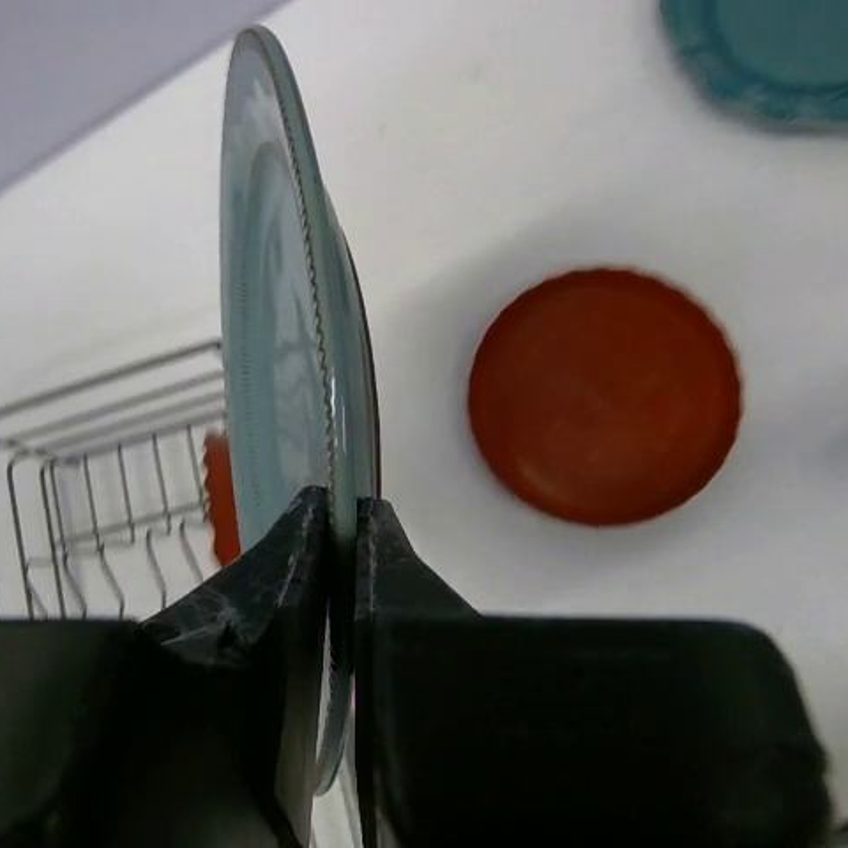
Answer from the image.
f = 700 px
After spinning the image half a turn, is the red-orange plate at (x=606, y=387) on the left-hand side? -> Yes
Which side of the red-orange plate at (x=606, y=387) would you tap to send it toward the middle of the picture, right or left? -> Right
